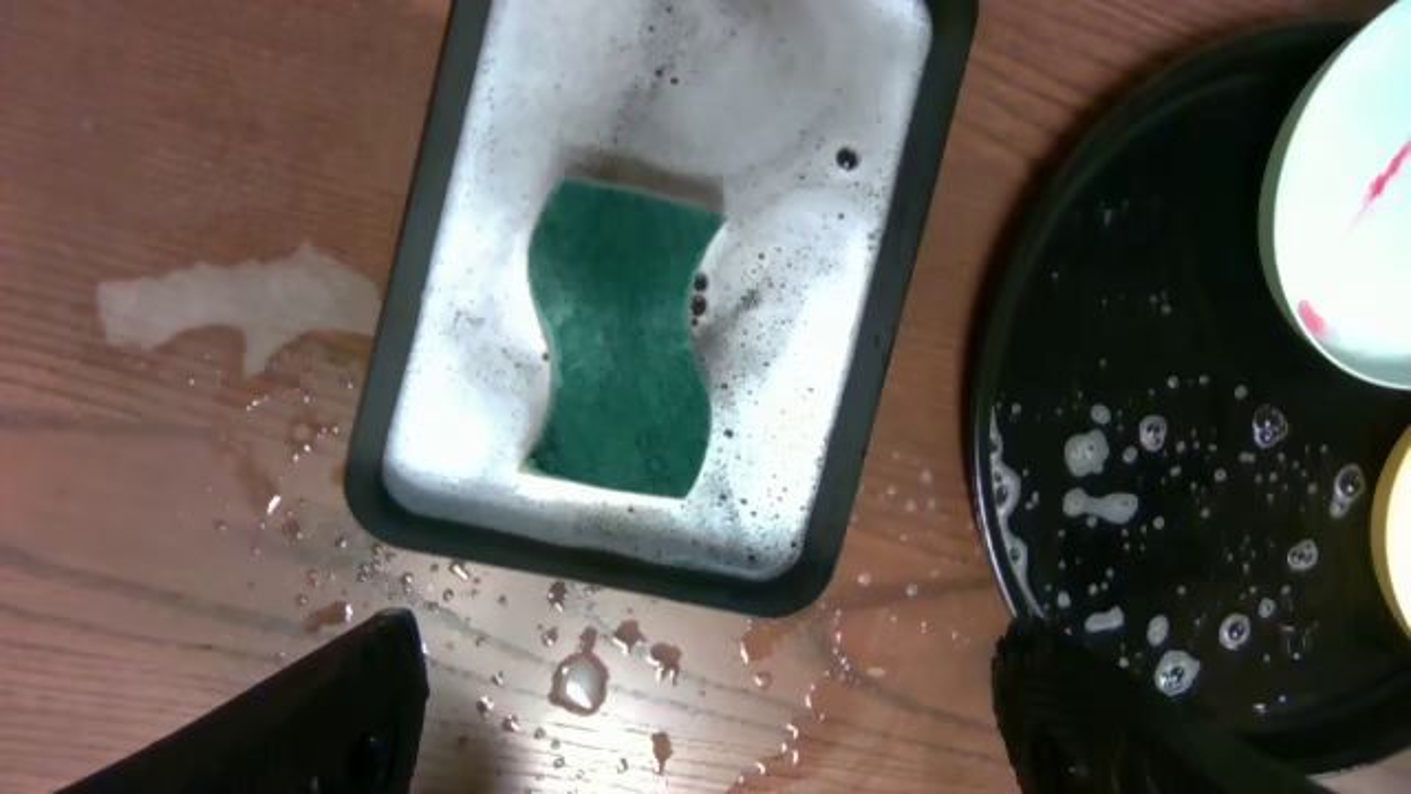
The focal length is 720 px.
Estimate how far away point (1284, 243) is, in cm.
32.7
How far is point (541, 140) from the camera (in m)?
0.28
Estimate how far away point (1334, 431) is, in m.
0.35
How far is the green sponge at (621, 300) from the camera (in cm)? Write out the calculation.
Actual size ≈ 11.3 cm
Edges: (610, 489), (629, 189)
Size in the image = √((629 - 610)² + (489 - 189)²) = 301 px
Distance from the camera = focal length · actual size / size in the image = 720 · 11.3 / 301 = 27.0 cm
